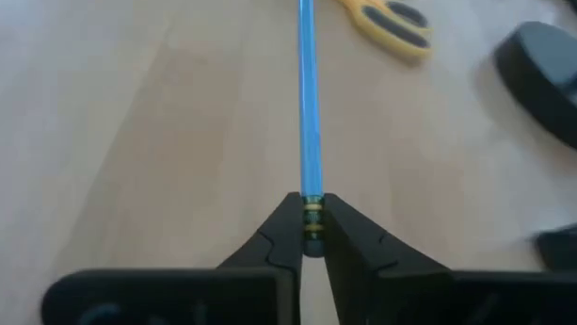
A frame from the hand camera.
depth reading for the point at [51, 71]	13.8 centimetres
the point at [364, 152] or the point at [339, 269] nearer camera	The point at [339, 269]
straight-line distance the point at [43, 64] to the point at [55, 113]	3.0 centimetres
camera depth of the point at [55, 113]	12.9 centimetres
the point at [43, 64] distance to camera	13.9 centimetres
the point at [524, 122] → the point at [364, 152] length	17.8 centimetres
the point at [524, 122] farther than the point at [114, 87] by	11.5 centimetres
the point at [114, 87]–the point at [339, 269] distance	13.4 centimetres
